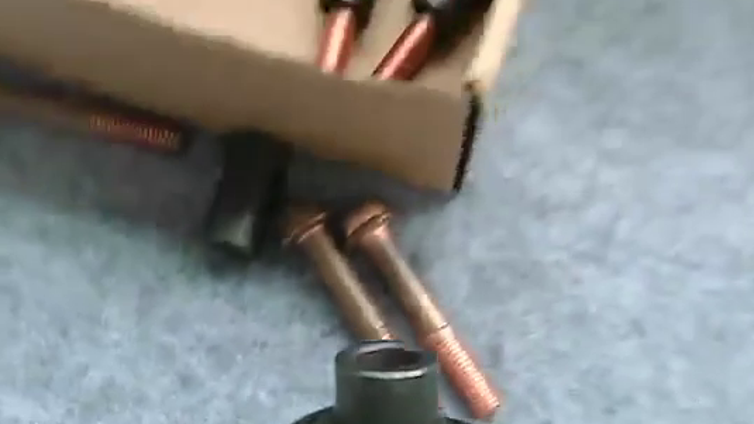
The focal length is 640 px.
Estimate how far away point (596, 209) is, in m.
0.21
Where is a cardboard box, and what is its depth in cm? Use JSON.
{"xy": [206, 45], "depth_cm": 14.5}
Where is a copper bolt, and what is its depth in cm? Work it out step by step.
Pixel: (369, 234)
Edges: (358, 209), (484, 419)
Span in pixels = sqrt((484 - 358)^2 + (419 - 209)^2) = 245 px
True span ≈ 7.3 cm
Distance = focal length * true span / span in pixels = 640 * 7.3 / 245 = 19.1 cm
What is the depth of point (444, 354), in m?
0.19
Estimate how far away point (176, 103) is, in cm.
18.5
